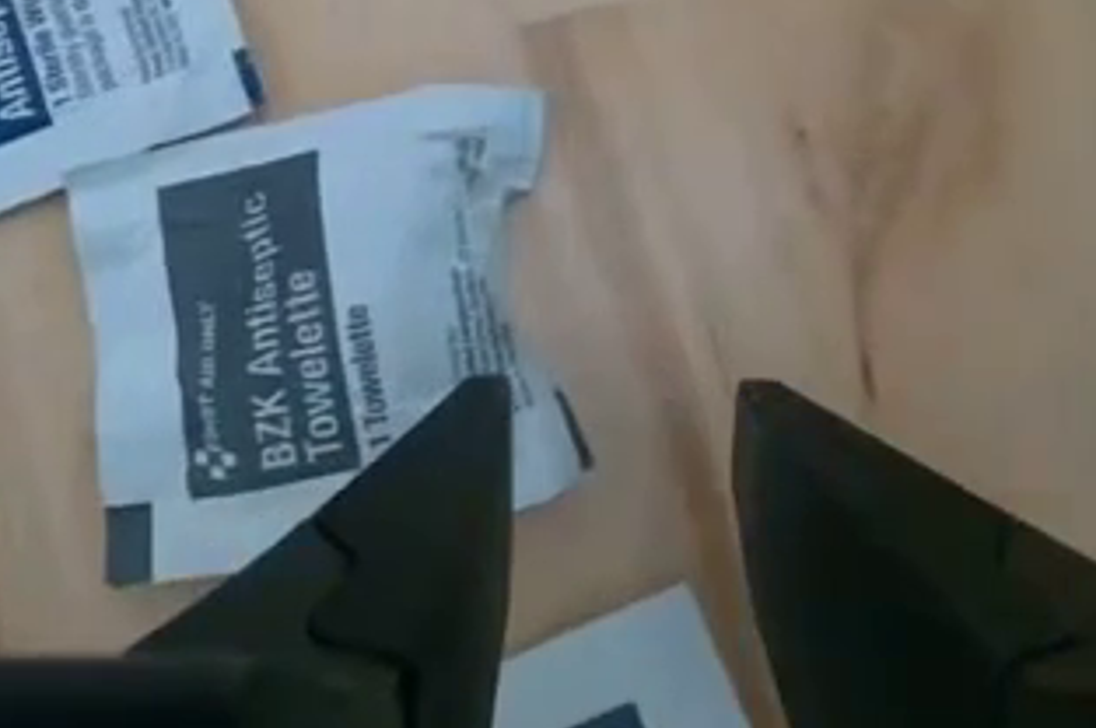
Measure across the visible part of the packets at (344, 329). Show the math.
Real span ≈ 4.7 cm
Endpoints: (95, 359), (505, 310)
Span in the image = sqrt((505 - 95)^2 + (359 - 310)^2) = 413 px
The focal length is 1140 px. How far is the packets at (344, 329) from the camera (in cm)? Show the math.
Depth = focal length * real span / span in the image = 1140 * 4.7 / 413 = 13.0 cm
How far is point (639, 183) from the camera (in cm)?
13.2
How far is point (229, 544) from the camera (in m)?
0.12
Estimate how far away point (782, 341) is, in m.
0.13
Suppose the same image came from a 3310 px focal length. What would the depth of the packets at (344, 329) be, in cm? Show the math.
Depth = focal length * real span / span in the image = 3310 * 4.7 / 413 = 37.7 cm
